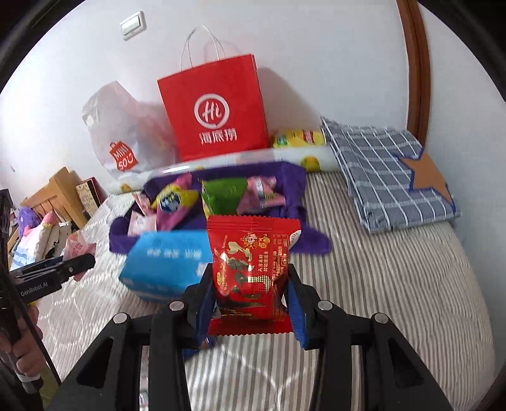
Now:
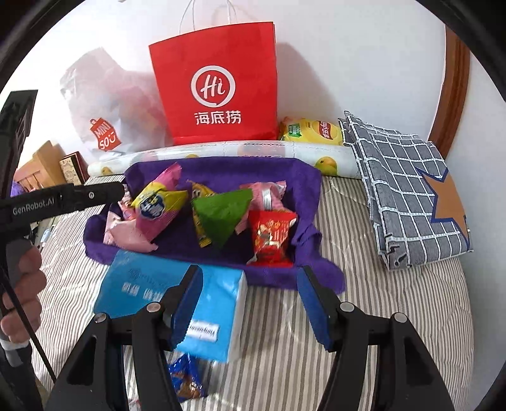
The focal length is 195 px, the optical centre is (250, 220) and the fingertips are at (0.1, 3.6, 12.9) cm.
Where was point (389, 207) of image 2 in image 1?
[363, 182]
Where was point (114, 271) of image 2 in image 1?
[139, 245]
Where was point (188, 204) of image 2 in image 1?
[198, 201]
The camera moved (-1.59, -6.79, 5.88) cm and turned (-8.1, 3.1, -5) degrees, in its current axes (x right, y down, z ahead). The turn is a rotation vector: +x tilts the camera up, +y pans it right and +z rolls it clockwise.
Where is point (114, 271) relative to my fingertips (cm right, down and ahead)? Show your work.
Match in image 1: (139, 245)
Lens distortion: too large to triangulate
Estimated depth ≈ 16.9 cm
Right of the camera ≈ -14.9 cm
Down from the camera ≈ 5.6 cm
From the fingertips = (right, down, depth) - fingertips = (-14.9, 5.6, 16.9) - (0.1, 3.6, 12.9) = (-15.0, 2.0, 4.0) cm
Would closing now pinch that exact spot? no
